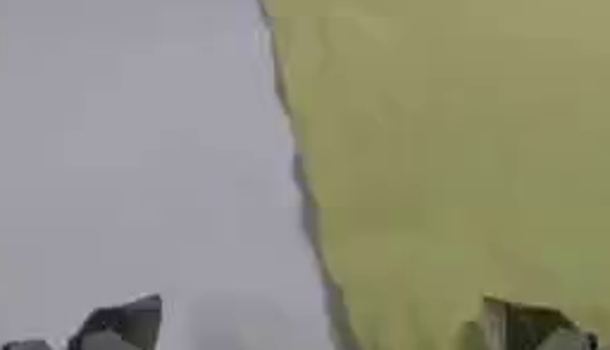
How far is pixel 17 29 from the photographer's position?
0.419 metres

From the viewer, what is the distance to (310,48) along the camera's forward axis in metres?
0.388

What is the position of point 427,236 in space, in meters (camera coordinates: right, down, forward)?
(0.041, 0.021, 0.273)

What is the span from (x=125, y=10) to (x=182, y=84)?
0.098 m

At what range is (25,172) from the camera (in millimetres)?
310

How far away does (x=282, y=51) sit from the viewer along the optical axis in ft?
1.263

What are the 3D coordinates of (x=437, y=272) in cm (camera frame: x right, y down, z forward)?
(4.2, 3.1, 25.8)

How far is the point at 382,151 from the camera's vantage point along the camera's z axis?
31.5cm

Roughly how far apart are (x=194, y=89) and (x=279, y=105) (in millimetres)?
43

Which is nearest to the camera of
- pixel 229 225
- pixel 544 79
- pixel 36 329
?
pixel 36 329

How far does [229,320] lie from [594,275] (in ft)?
0.383

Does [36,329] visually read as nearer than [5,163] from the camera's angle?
Yes

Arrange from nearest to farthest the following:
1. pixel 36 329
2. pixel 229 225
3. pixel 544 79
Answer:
pixel 36 329, pixel 229 225, pixel 544 79

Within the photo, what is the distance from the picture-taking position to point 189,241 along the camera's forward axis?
10.82 inches

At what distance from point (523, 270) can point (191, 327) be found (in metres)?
0.107

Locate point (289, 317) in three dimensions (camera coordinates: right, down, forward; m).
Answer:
(-0.005, 0.043, 0.245)

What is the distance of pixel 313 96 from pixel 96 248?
125 mm

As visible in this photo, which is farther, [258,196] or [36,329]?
[258,196]

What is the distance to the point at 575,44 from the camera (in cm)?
38.9

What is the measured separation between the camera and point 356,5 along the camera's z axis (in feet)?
1.415

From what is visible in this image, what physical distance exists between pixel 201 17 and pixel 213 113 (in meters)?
0.101

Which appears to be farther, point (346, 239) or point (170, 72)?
point (170, 72)

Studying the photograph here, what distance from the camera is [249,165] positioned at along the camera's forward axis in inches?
12.28
